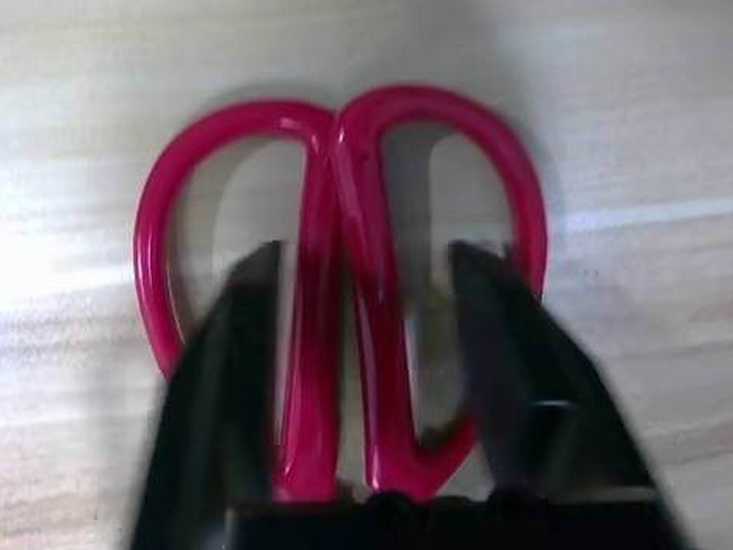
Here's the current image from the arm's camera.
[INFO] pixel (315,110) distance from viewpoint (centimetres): 12.2
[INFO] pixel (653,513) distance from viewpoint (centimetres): 6.5
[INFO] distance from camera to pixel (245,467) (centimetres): 8.1
